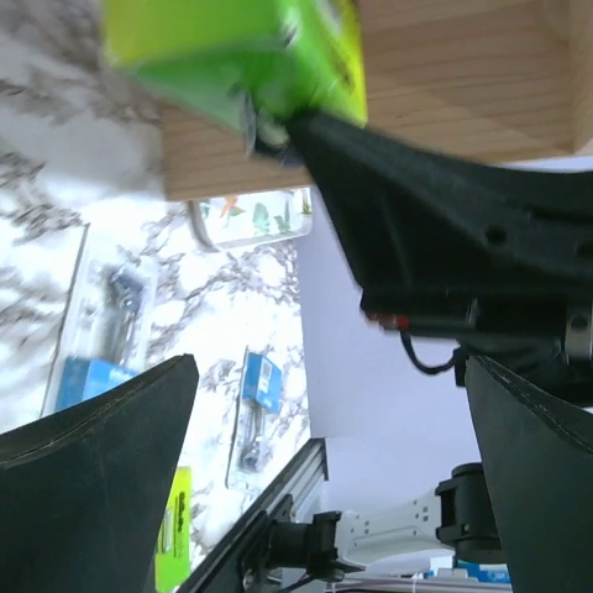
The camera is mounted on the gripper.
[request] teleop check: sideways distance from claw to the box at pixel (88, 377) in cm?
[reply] 19.7 cm to the left, more or less.
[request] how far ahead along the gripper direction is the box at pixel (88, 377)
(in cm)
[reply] I'd say 11.3 cm.
